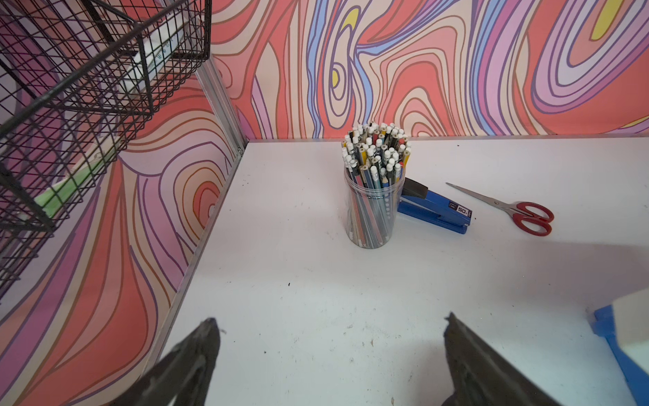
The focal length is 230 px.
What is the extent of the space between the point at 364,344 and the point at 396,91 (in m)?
0.471

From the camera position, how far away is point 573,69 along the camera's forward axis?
44.9 cm

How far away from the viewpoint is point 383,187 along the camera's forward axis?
291 mm

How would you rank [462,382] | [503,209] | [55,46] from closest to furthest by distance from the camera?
[462,382]
[55,46]
[503,209]

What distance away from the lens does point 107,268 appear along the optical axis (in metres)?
0.316

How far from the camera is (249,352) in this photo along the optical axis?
1.096ft

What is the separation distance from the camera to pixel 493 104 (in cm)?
51.4

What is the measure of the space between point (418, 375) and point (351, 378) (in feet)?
0.282

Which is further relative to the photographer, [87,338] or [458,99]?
[458,99]

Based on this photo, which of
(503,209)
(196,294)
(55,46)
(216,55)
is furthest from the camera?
(216,55)

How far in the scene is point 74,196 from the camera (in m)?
0.162

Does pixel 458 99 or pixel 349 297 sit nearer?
pixel 349 297

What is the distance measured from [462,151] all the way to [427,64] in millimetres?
195

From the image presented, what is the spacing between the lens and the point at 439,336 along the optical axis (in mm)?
322

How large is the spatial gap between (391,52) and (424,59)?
0.069 meters

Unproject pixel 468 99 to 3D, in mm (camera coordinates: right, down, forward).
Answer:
(321, -216, 511)

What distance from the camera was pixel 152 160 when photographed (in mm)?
380

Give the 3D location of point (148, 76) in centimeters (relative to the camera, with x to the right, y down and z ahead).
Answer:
(-14.3, -9.6, 19.0)

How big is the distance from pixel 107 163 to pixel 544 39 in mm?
674

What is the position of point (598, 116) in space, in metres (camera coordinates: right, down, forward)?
(0.616, -0.183, 0.507)

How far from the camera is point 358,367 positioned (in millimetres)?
311

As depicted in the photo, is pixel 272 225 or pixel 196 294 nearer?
pixel 196 294

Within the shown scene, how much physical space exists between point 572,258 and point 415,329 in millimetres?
284
